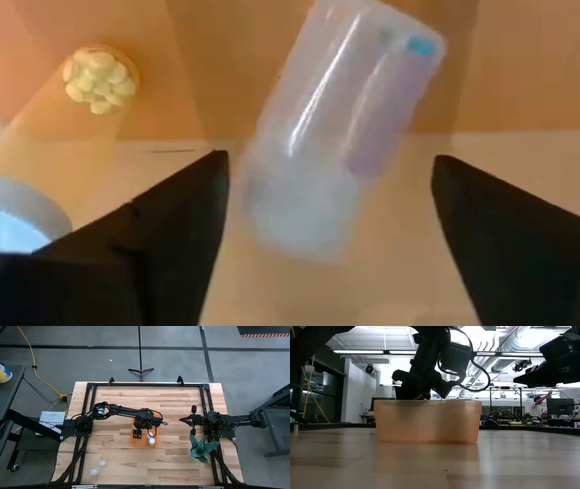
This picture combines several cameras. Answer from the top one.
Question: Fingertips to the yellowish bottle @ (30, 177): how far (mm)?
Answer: Estimated at 72 millimeters.

